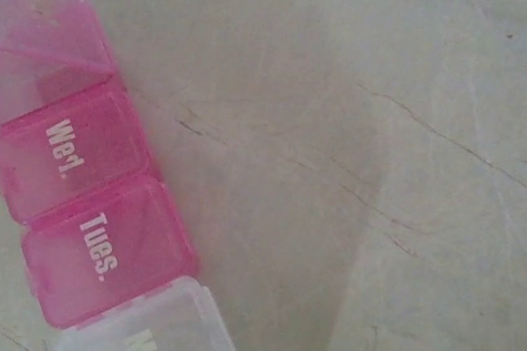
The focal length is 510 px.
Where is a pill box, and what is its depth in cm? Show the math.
Pixel: (82, 210)
Opposite edges: (29, 281), (180, 218)
Apparent size = √((180 − 29)² + (281 − 218)²) = 164 px
True size ≈ 4.1 cm
Depth = focal length × true size / apparent size = 510 × 4.1 / 164 = 12.8 cm
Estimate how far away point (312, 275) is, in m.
0.145
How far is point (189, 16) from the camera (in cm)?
16.6
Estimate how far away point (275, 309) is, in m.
0.143
